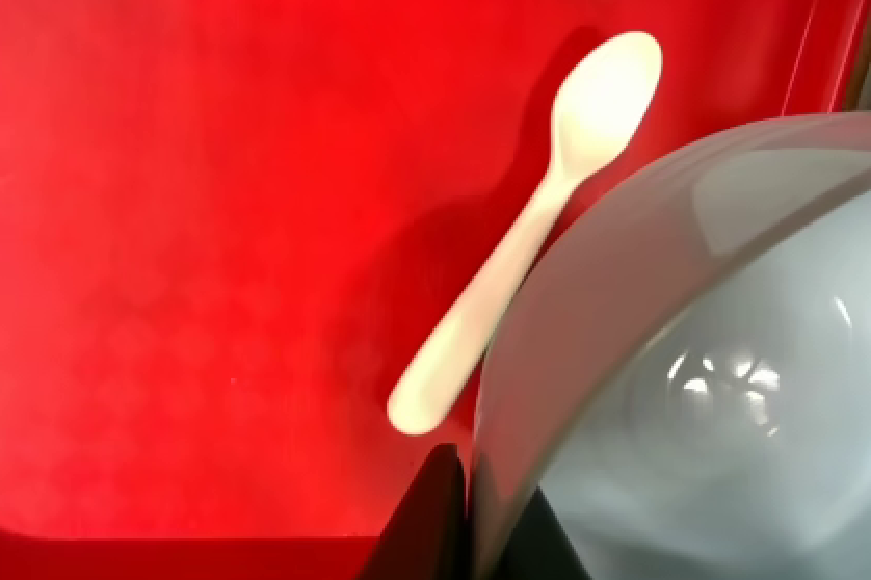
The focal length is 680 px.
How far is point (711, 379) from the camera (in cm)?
12.5
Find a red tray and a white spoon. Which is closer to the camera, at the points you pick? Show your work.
Red tray: pixel (227, 59), depth: about 19.3 cm
White spoon: pixel (608, 90), depth: about 23.1 cm
Comparison: 19.3 < 23.1
Closer to the camera: red tray
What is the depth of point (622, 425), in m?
0.123
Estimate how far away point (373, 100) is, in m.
0.211
